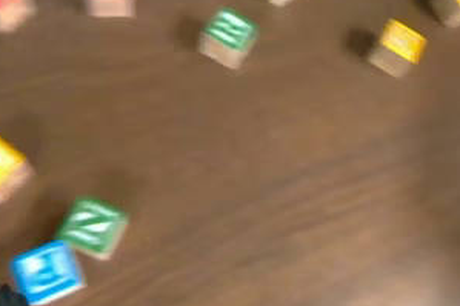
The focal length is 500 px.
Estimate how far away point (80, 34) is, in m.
0.40
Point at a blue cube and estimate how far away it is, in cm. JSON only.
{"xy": [48, 277], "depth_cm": 30.1}
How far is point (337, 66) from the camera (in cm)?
44.3
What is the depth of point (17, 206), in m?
0.34
